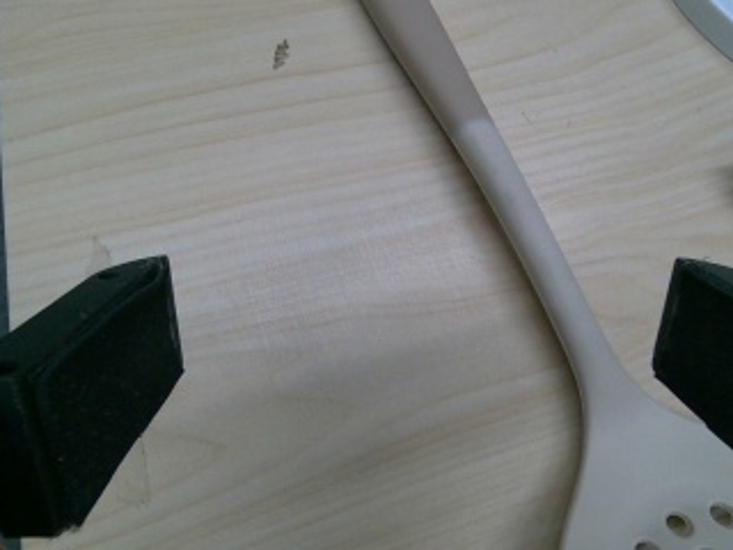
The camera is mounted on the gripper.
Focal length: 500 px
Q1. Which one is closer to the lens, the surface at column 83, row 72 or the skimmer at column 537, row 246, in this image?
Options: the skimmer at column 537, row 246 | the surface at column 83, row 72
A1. the skimmer at column 537, row 246

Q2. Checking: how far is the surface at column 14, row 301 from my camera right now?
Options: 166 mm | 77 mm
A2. 166 mm

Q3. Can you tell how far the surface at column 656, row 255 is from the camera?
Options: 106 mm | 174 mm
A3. 174 mm

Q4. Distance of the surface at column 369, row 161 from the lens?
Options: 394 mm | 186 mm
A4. 186 mm

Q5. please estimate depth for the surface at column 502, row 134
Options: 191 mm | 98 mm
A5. 191 mm

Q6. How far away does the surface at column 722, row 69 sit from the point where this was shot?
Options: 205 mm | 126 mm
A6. 205 mm

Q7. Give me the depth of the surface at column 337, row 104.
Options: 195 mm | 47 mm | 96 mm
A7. 195 mm

